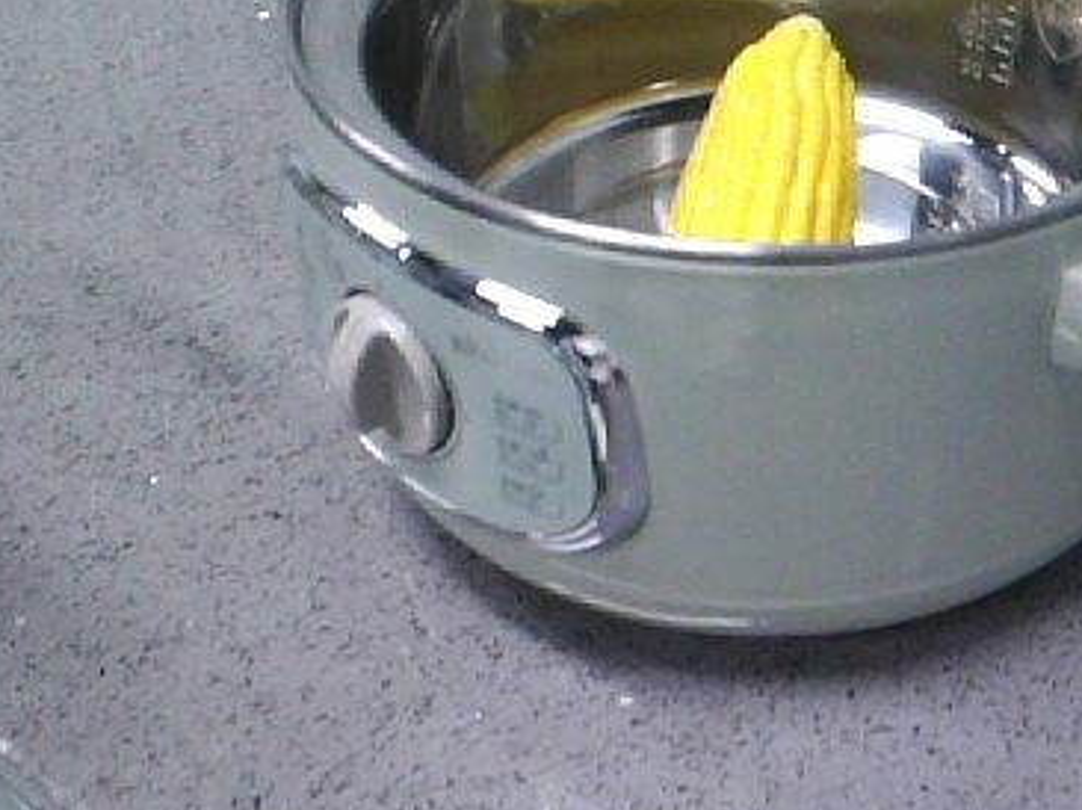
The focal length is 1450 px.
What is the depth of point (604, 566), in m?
0.352
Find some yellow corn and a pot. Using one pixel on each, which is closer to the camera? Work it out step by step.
Yellow corn: at (770, 175), depth ≈ 37.7 cm
Pot: at (710, 436), depth ≈ 31.4 cm
Compare the depths: 31.4 < 37.7
Answer: pot
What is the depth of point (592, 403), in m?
0.306
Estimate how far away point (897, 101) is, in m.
0.457
